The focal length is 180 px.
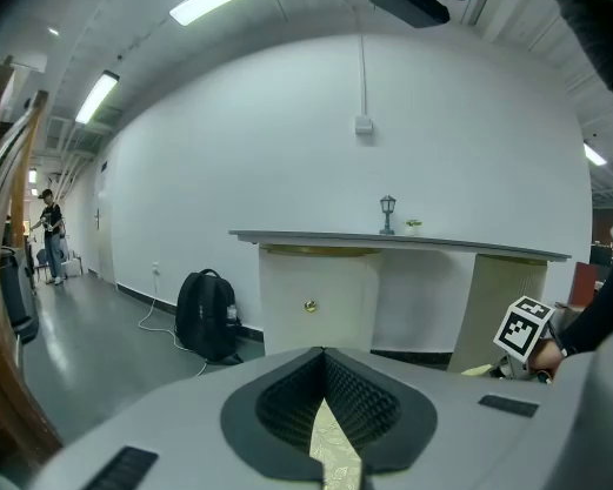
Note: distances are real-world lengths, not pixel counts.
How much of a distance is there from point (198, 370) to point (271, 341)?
2.459 ft

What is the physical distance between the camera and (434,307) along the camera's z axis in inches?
30.51

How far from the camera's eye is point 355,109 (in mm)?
819

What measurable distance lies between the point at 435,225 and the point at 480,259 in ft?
0.986

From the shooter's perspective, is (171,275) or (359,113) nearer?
(359,113)

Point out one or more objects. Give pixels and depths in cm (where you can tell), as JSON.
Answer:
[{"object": "seat", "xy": [335, 463]}, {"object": "black backpack", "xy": [207, 316], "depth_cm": 88.5}]

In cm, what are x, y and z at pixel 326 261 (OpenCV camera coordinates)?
(4.4, 3.6, 38.8)

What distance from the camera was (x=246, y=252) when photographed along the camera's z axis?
1059 mm

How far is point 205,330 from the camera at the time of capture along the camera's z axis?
91.8 centimetres

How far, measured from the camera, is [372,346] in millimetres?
890

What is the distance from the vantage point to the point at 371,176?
32.58 inches

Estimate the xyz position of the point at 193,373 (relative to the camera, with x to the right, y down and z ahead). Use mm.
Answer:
(-656, 702, 776)

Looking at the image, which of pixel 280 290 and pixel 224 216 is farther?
pixel 224 216

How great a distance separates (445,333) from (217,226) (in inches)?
60.85

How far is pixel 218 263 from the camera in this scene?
113.6 centimetres

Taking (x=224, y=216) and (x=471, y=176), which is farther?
(x=224, y=216)

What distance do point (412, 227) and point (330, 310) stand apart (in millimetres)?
586

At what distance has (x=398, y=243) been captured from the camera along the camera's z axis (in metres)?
0.326
